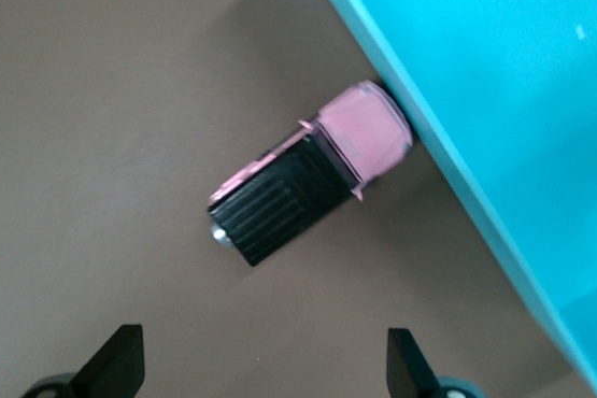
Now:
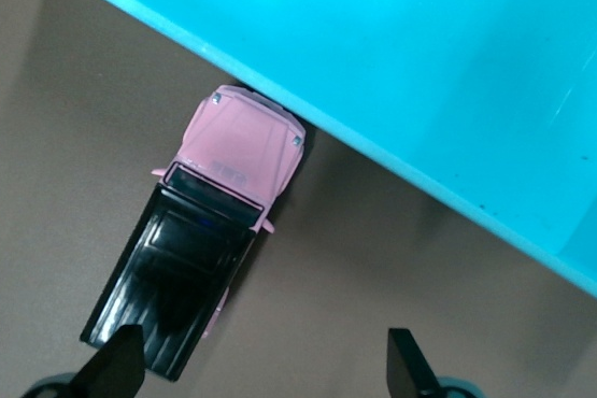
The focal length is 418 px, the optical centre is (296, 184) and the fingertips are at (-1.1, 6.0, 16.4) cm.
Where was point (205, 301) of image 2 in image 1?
[298, 224]
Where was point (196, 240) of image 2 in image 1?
[314, 181]
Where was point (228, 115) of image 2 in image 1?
[366, 105]
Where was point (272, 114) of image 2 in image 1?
[397, 118]
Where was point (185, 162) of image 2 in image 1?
[324, 125]
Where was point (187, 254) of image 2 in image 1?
[304, 188]
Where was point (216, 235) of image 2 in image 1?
[328, 184]
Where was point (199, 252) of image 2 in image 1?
[312, 190]
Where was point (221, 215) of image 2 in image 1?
[336, 172]
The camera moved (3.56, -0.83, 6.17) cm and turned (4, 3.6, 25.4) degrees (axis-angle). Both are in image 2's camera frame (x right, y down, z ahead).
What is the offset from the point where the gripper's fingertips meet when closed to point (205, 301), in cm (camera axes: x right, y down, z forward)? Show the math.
In image 1: (298, 224)
Lens distortion: small
Corrected for the turn = (298, 224) rotated by (-4, -3.6, -25.4) degrees = (296, 254)
Parallax in x = 296 - 205 = 91 px
Pixels from centre = 296 - 296 = 0 px
Depth = (focal length · move right - pixels from centre · move ahead) / parallax = (418 · 3.56 - 0 · 6.17) / 91 = (1488.08 - 0) / 91 = 1488.08 / 91 = 16.4 cm
Right of the camera = (x - centre x) · depth / focal length = (205 - 296) · 16.4 / 418 = -3.6 cm
Down from the camera = (y - centre y) · depth / focal length = (301 - 184) · 16.4 / 418 = 4.6 cm
Offset = (right, down, depth) - fingertips = (-3.6, 4.6, 16.4) - (-1.1, 6.0, 16.4) = (-2.5, -1.4, 0.0) cm
Between the fingers? maybe
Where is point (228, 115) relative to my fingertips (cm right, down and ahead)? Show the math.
In image 1: (366, 105)
Lens distortion: small
Corrected for the turn = (366, 105) rotated by (-4, -3.6, -25.4) degrees = (306, 118)
Parallax in x = 306 - 228 = 78 px
Pixels from centre = 306 - 296 = 10 px
Depth = (focal length · move right - pixels from centre · move ahead) / parallax = (418 · 3.56 - 10 · 6.17) / 78 = (1488.08 - 61.7) / 78 = 1426.38 / 78 = 18.3 cm
Right of the camera = (x - centre x) · depth / focal length = (228 - 296) · 18.3 / 418 = -3.0 cm
Down from the camera = (y - centre y) · depth / focal length = (115 - 184) · 18.3 / 418 = -3.0 cm
Offset = (right, down, depth) - fingertips = (-3.0, -3.0, 18.3) - (-1.1, 6.0, 16.4) = (-1.9, -9.0, 1.9) cm
Between the fingers? no
